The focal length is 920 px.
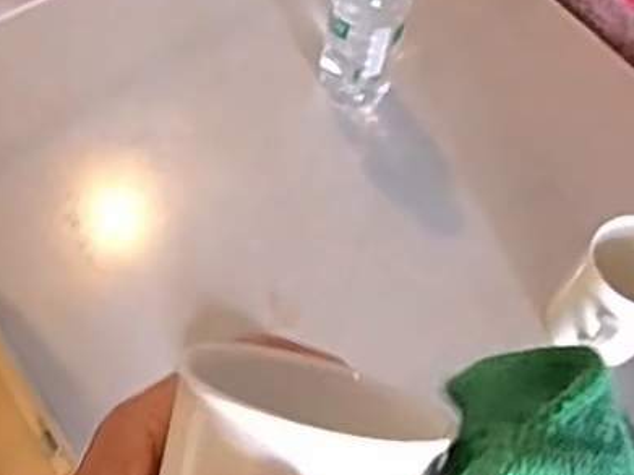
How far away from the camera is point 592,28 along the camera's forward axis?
81.2 centimetres

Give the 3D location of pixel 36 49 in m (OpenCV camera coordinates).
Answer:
(-0.230, -0.154, 0.728)

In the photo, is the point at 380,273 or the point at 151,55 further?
the point at 151,55

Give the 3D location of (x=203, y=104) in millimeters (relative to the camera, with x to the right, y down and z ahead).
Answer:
(-93, -108, 736)

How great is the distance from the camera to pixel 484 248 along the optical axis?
705 millimetres

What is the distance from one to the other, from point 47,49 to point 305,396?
57.0 centimetres

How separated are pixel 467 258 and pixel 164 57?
0.952 feet

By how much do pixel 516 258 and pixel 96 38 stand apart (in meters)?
0.375

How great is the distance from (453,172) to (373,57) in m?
0.115

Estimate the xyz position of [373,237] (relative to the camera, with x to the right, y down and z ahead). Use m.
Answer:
(0.039, -0.001, 0.695)

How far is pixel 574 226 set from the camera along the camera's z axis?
716 millimetres

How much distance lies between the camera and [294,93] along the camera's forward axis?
73.7 centimetres

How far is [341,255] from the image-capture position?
2.236ft

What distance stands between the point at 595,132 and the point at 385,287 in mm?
220

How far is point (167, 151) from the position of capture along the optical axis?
28.33 inches

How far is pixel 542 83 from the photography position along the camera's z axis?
0.773 metres

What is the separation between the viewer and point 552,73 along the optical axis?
77.7 centimetres

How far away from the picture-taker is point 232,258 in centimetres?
67.8

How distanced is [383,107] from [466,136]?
69 millimetres
